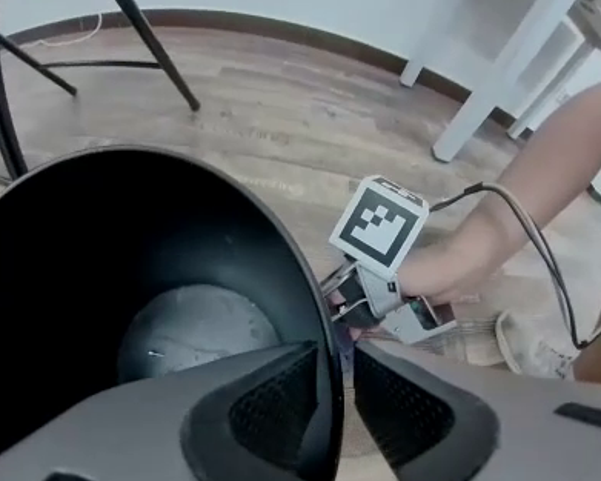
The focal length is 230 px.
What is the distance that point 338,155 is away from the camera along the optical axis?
51.0cm

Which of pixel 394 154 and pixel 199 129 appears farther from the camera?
pixel 394 154

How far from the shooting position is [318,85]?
654 mm

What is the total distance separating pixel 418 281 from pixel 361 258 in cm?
5.9

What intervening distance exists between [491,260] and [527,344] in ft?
1.15

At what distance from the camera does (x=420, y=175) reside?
534 mm

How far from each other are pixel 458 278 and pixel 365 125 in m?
0.55

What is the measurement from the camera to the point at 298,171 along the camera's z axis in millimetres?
464

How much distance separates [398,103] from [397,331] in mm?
812

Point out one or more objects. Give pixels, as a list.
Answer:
- white table leg (521, 39)

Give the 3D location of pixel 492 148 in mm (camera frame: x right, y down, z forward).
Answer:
(805, -394, 735)

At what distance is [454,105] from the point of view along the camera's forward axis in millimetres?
853

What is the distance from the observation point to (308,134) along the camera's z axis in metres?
0.53

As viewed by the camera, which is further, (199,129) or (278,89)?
(278,89)

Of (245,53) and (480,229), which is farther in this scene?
(245,53)

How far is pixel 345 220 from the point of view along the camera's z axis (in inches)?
7.53

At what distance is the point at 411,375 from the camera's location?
70mm

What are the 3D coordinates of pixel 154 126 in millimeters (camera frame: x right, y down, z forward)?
(-337, -250, 459)
